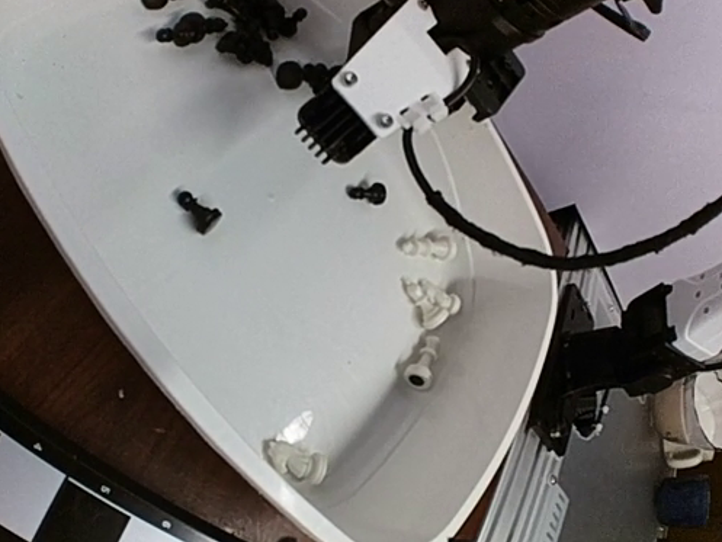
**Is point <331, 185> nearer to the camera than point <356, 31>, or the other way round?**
point <356, 31>

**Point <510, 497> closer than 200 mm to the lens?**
no

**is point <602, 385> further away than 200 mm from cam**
yes

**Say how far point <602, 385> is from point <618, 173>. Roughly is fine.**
267 mm

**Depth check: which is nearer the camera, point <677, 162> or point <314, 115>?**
point <314, 115>

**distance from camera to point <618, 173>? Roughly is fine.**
538 mm

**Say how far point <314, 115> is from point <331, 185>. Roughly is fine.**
104 mm

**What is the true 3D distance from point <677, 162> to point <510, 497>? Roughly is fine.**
423 mm

